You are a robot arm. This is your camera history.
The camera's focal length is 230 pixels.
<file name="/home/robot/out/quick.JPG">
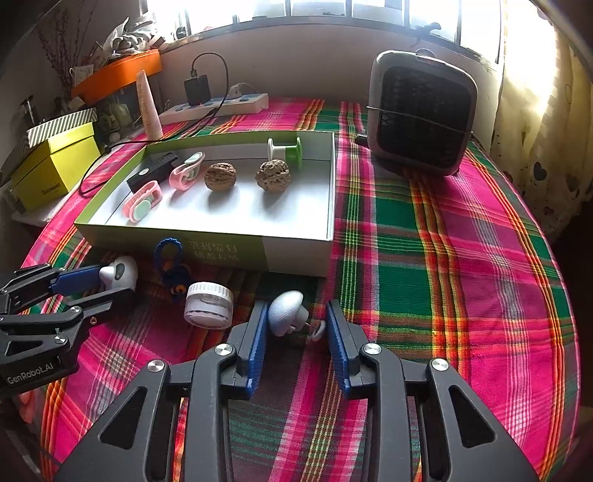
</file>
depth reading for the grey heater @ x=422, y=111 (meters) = 0.17
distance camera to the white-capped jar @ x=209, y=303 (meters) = 0.11
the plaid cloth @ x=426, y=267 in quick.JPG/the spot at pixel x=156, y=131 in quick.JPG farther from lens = spot at pixel x=156, y=131 in quick.JPG
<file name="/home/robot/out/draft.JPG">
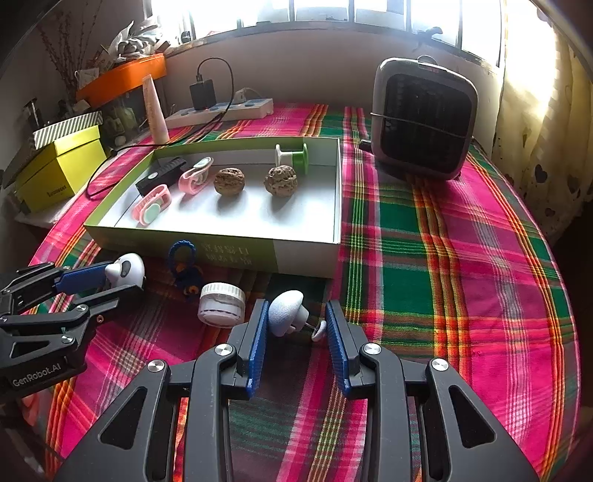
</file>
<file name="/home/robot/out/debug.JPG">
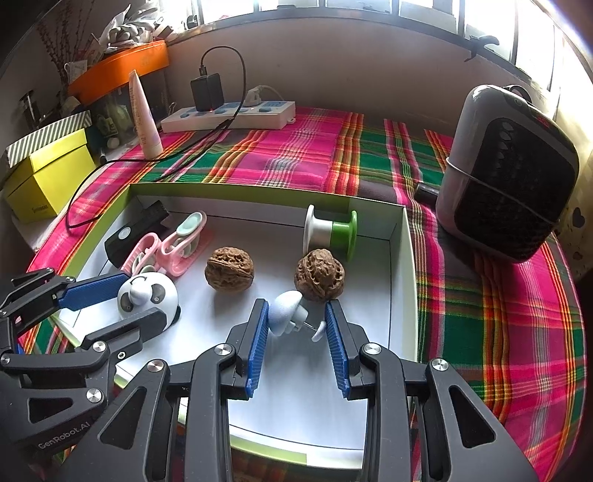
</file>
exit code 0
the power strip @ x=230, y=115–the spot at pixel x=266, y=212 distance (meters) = 0.24
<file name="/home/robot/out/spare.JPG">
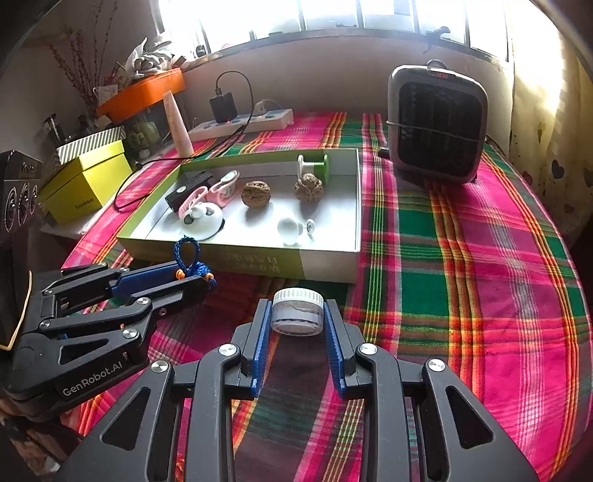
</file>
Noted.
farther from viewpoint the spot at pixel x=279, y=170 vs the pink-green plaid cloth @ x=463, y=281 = spot at pixel x=279, y=170
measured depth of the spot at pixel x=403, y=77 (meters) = 0.16
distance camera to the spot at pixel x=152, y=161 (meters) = 0.45
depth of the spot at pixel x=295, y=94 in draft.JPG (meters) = 0.47
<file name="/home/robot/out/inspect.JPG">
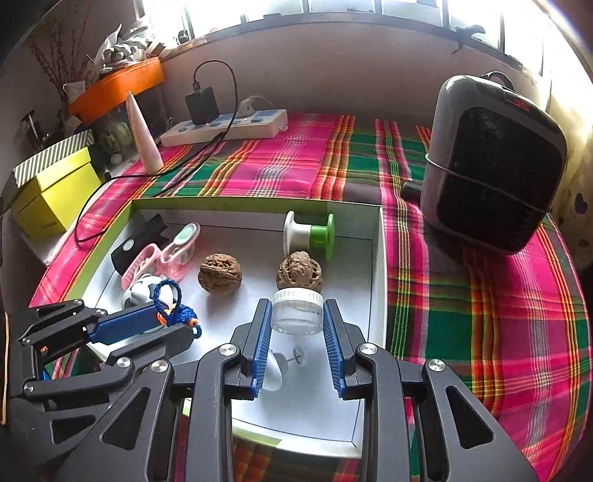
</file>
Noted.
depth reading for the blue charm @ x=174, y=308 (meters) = 0.12
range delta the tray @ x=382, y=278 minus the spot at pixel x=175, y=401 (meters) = 0.06
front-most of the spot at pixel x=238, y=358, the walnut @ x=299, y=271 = spot at pixel x=238, y=358
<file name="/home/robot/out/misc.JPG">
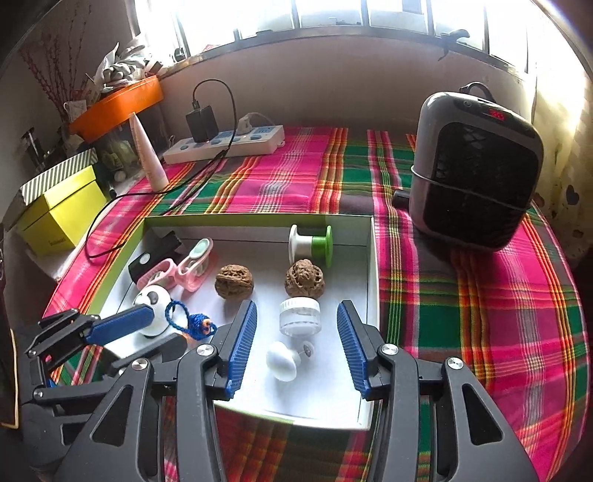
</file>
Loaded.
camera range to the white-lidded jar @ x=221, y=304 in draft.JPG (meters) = 0.11
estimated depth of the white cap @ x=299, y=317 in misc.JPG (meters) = 0.13
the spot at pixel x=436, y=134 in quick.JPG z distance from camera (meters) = 0.18
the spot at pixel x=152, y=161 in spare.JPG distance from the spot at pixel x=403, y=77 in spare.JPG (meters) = 0.54
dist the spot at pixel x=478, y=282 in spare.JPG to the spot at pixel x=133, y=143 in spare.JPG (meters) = 0.77
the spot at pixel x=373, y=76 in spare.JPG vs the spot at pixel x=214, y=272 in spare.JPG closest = spot at pixel x=214, y=272 in spare.JPG
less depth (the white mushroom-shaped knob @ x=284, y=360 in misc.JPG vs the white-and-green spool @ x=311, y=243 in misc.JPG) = white mushroom-shaped knob
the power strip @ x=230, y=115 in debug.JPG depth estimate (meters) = 0.30
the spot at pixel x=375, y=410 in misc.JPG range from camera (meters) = 0.11
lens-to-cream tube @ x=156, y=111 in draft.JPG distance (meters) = 0.30
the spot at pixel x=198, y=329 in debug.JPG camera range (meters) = 0.13
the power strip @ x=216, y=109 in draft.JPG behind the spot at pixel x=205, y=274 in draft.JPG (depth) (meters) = 0.23
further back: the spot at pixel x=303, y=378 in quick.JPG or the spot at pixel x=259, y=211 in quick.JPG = spot at pixel x=259, y=211 in quick.JPG
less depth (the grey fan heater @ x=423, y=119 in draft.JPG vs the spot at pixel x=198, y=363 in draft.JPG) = spot at pixel x=198, y=363 in draft.JPG
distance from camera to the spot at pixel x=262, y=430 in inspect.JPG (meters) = 0.10
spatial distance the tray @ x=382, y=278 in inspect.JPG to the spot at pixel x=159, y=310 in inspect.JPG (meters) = 0.13
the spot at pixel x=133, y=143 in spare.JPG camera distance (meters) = 0.48
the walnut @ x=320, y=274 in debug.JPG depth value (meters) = 0.12
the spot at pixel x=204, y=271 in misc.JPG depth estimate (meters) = 0.19
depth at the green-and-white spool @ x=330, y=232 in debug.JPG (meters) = 0.13
